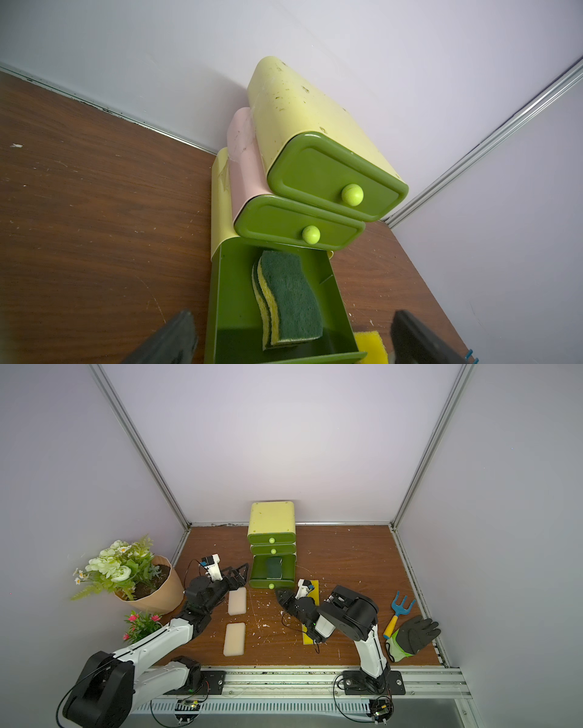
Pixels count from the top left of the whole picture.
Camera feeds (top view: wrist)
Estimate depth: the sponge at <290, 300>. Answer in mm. Approx. 273 millimetres
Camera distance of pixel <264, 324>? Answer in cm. Approx. 26.2 centimetres
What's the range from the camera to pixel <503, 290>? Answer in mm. Approx. 560 millimetres
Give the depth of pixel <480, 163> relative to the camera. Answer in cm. Approx. 67.1 centimetres
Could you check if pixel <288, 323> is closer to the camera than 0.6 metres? Yes
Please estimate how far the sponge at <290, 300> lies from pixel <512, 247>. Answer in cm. Approx. 68.6 centimetres
